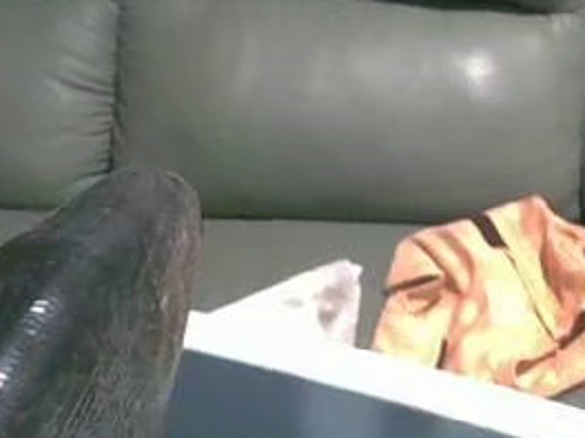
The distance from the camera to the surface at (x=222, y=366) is 41cm.
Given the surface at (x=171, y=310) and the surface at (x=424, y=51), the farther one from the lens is the surface at (x=424, y=51).
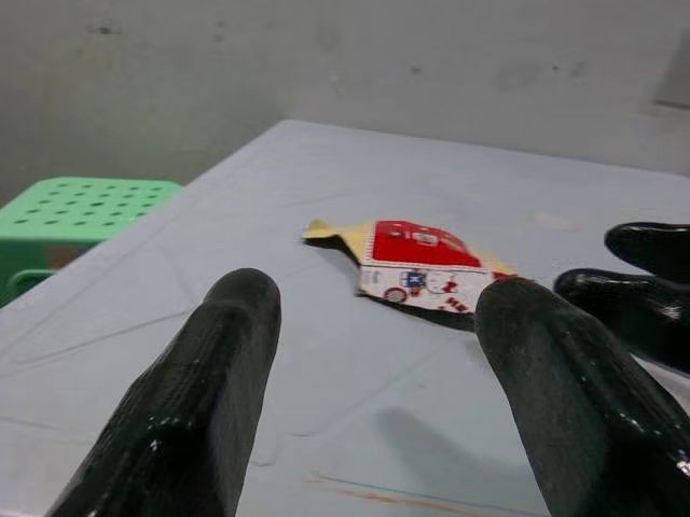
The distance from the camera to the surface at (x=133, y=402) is 6cm.
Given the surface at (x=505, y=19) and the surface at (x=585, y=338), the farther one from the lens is the surface at (x=505, y=19).
